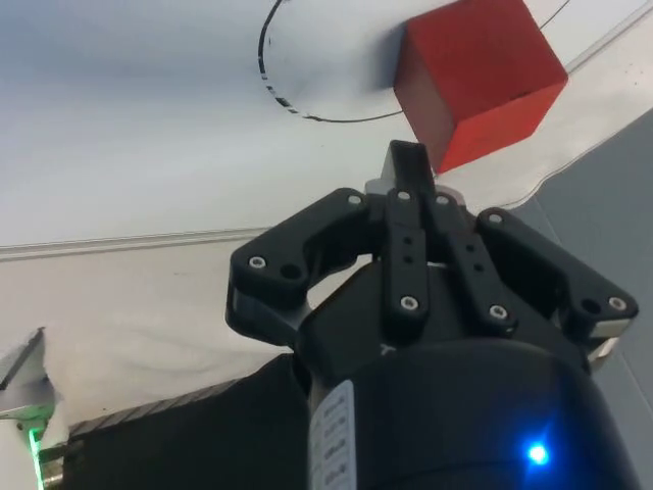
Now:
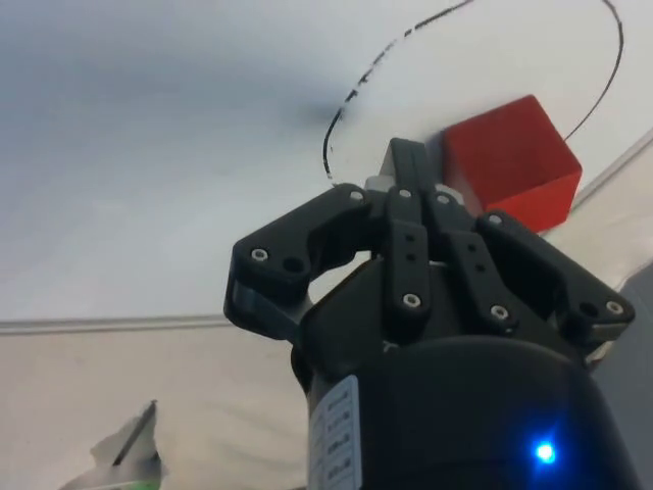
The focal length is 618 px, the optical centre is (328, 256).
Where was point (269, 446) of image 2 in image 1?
[173, 358]
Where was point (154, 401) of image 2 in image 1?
[41, 328]
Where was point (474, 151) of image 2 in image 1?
[444, 52]
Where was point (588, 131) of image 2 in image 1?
[553, 29]
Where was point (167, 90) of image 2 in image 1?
out of view
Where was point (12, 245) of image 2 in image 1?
out of view
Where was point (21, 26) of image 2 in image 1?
out of view
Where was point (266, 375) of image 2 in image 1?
[173, 293]
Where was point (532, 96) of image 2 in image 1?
out of view
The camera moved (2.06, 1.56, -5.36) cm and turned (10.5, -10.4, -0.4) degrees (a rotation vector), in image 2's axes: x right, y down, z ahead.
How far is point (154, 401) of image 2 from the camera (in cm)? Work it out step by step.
Same point in image 1: (41, 328)
Lens distortion: small
With the camera's turn undone = (41, 328) rotated by (-10.5, 10.4, 0.4) degrees = (160, 437)
Disparity in y = 437 − 401 = 36 px
Pixels from centre = 437 − 256 = 181 px
Depth = (focal length × move down − pixels from centre × move ahead) ÷ disparity = (618 × 1.56 − 181 × (-5.36)) ÷ 36 = (964.08 − (-970.16)) ÷ 36 = 1934.24 ÷ 36 = 53.7 cm
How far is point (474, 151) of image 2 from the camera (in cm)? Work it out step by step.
Same point in image 1: (444, 52)
Lens distortion: small
With the camera's turn undone = (444, 52) rotated by (-10.5, 10.4, 0.4) degrees = (559, 166)
Disparity in x = 559 − 474 = 85 px
Pixels from centre = 559 − 328 = 231 px
Depth = (focal length × move right − pixels from centre × move ahead) ÷ disparity = (618 × 2.06 − 231 × (-5.36)) ÷ 85 = (1273.08 − (-1238.16)) ÷ 85 = 2511.24 ÷ 85 = 29.5 cm
